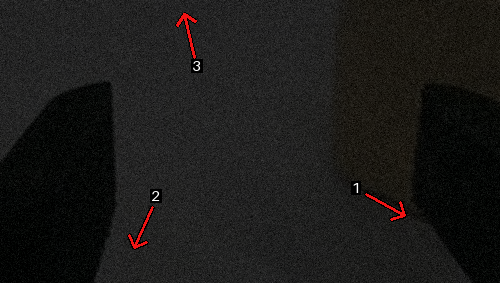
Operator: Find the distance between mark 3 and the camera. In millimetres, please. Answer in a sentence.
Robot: It's roughly 353 millimetres from the lens.
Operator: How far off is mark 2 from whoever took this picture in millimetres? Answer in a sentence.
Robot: It's about 233 millimetres away.
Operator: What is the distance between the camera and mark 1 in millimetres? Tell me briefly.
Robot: Close to 239 millimetres.
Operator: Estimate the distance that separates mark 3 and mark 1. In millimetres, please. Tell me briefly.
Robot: roughly 190 millimetres
